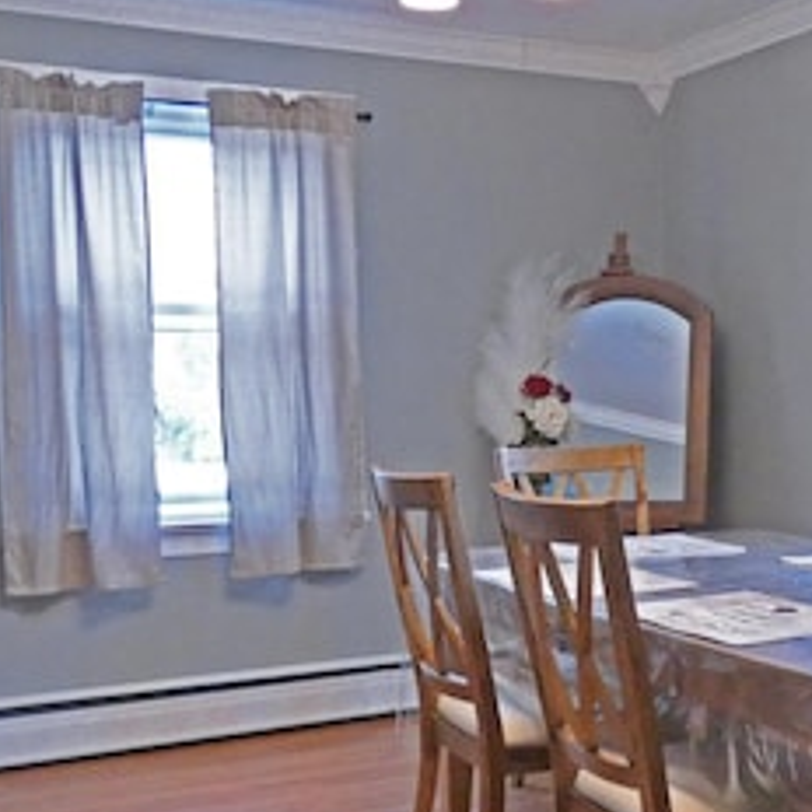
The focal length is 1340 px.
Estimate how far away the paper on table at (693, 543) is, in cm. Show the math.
Edge pixels: (627, 545), (744, 546)
Physical span ≈ 29.0 cm
Span in pixels = √((744 − 627)² + (546 − 545)²) = 117 px
Distance from the camera = focal length × physical span / span in pixels = 1340 × 29.0 / 117 = 332.1 cm
